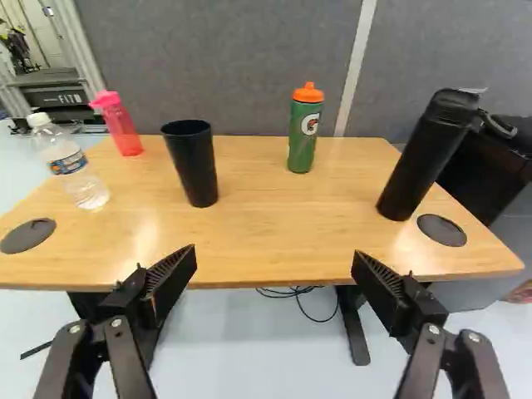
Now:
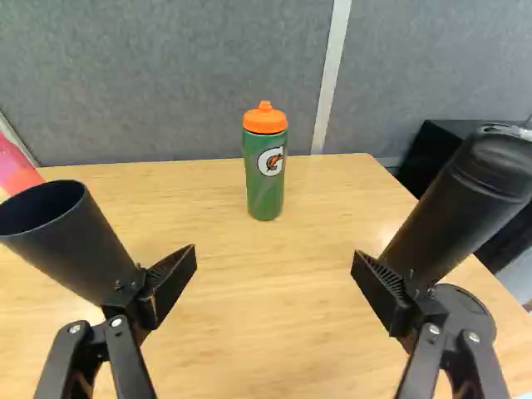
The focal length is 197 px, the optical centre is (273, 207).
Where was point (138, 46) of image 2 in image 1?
[214, 46]
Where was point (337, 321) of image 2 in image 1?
[350, 225]
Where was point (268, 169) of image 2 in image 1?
[308, 129]
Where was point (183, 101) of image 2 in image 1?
[239, 89]
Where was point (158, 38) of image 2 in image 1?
[229, 41]
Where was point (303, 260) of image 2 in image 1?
[327, 196]
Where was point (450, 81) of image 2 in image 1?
[455, 79]
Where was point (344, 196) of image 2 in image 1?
[360, 163]
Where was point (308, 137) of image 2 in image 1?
[332, 123]
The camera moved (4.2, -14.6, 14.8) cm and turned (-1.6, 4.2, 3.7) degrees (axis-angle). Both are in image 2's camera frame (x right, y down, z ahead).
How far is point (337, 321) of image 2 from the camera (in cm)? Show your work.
Same point in image 1: (350, 225)
Lens distortion: small
Corrected for the turn = (350, 225) rotated by (1.6, -4.2, -3.7) degrees = (334, 215)
Disparity in y = 215 - 321 = -106 px
Pixels from centre = 215 - 207 = 8 px
Depth = (focal length · move down - pixels from centre · move ahead) / disparity = (197 · (-14.6) - 8 · 14.8) / (-106) = (-2876.2 - 118.4) / (-106) = -2994.6 / (-106) = 28.3 cm
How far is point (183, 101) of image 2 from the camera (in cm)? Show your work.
Same point in image 1: (239, 89)
Lens distortion: small
Corrected for the turn = (239, 89) rotated by (1.6, -4.2, -3.7) degrees = (215, 82)
Disparity in x = 215 - 183 = 32 px
Pixels from centre = 215 - 273 = -58 px
Depth = (focal length · move right - pixels from centre · move ahead) / disparity = (197 · 4.2 - (-58) · 14.8) / 32 = (827.4 - (-858.4)) / 32 = 1685.8 / 32 = 52.7 cm
